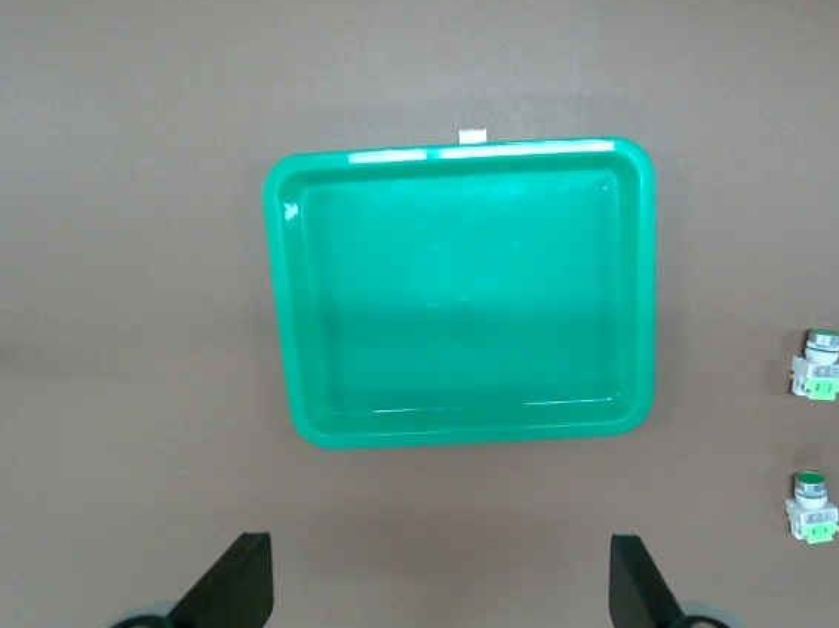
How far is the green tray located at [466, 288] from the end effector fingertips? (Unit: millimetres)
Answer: 377 mm
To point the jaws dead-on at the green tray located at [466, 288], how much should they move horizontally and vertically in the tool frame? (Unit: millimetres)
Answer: left: 2 mm, then up: 69 mm
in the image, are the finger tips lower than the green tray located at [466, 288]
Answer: yes
